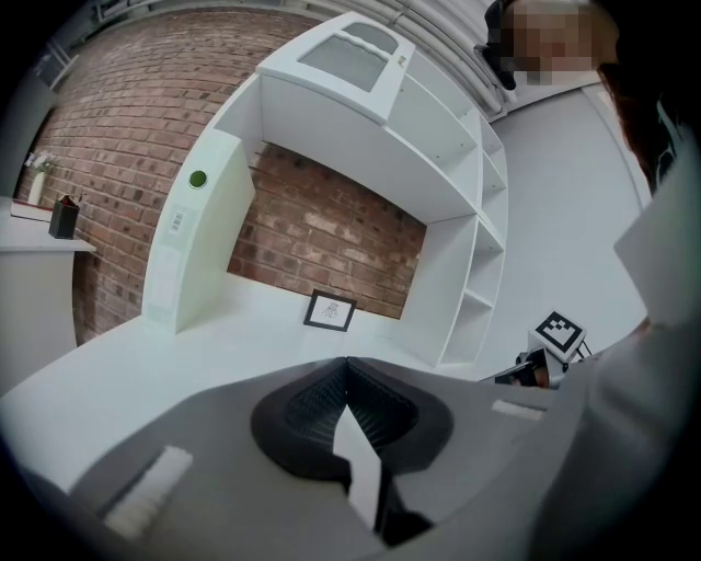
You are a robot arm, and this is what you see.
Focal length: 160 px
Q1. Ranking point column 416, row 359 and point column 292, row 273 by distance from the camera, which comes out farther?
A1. point column 292, row 273

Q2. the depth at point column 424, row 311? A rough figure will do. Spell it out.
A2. five hundred forty-five millimetres

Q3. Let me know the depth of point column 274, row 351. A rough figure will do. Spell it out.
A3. two hundred eighty-two millimetres

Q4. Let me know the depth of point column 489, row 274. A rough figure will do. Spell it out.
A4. five hundred eighty-five millimetres

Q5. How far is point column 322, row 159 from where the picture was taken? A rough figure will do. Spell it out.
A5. four hundred fifty-nine millimetres

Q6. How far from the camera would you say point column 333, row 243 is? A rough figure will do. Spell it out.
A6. five hundred ninety-seven millimetres

